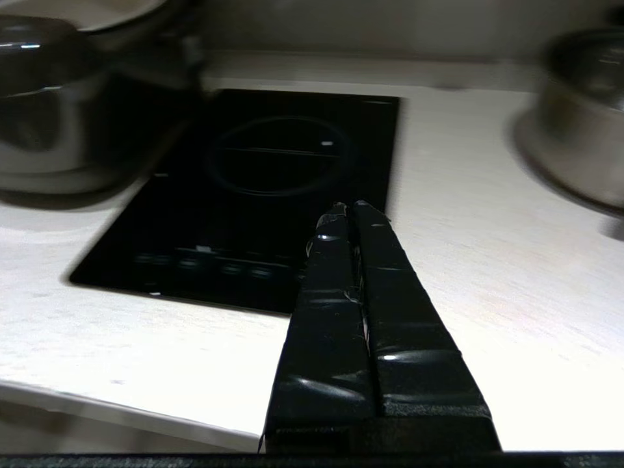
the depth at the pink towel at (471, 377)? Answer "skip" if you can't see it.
skip
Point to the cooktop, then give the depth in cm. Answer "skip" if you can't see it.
(267, 189), 48.1 cm
